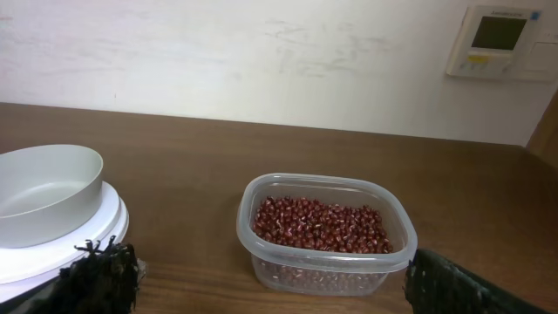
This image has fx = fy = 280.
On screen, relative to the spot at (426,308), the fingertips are higher.
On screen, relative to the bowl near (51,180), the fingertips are lower.
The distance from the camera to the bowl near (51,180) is 31.5 centimetres.
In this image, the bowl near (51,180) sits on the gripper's left.
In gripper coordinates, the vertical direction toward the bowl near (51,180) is down.
